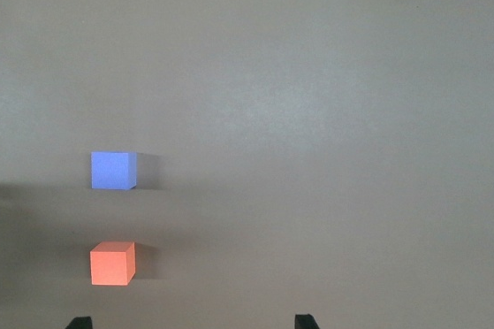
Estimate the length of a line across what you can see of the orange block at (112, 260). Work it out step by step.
Actual span ≈ 7.7 cm
Edge pixels: (112, 241), (112, 285)
Apparent span = 285 - 241 = 44 px
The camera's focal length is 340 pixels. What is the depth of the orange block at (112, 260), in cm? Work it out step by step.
Distance from the camera = focal length * actual span / apparent span = 340 * 7.7 / 44 = 59.5 cm
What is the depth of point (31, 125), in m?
0.604
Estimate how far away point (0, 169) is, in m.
0.619
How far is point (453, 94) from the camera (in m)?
0.579
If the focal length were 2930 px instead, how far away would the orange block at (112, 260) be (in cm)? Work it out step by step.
Distance from the camera = focal length * actual span / apparent span = 2930 * 7.7 / 44 = 512.8 cm
